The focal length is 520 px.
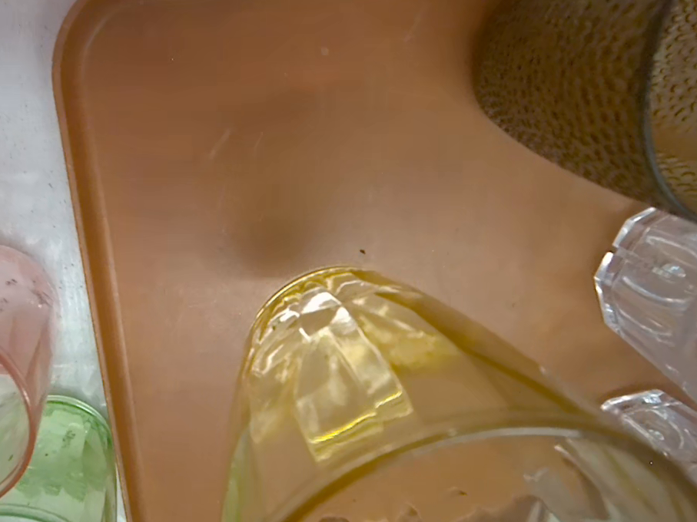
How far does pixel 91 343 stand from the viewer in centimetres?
21.4

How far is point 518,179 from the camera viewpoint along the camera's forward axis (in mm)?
242

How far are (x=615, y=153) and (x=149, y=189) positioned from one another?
0.15 m

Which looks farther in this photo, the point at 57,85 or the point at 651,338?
the point at 651,338

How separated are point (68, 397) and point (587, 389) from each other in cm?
25.6

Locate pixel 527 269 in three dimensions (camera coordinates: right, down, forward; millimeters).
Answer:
(75, 5, 258)

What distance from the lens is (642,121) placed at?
0.433ft

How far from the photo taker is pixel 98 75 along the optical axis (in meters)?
0.18

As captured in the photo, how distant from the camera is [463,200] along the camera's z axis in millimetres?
238

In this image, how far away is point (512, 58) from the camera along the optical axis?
18.8 centimetres

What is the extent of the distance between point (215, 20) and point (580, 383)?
0.23m

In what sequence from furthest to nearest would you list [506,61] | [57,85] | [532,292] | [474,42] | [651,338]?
[532,292], [651,338], [474,42], [506,61], [57,85]

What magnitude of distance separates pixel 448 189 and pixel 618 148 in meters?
0.09

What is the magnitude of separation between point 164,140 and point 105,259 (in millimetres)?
52

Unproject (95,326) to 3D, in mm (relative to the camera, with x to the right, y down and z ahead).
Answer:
(-106, 26, 199)

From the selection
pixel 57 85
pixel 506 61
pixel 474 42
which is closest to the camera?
pixel 57 85

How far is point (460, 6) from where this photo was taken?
8.31 inches

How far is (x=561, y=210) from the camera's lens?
9.94 inches

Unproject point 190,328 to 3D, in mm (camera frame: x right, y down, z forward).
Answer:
(-71, 29, 222)

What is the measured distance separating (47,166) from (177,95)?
5.9cm

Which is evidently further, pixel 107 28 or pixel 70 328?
pixel 70 328

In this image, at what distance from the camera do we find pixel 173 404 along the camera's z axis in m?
0.23
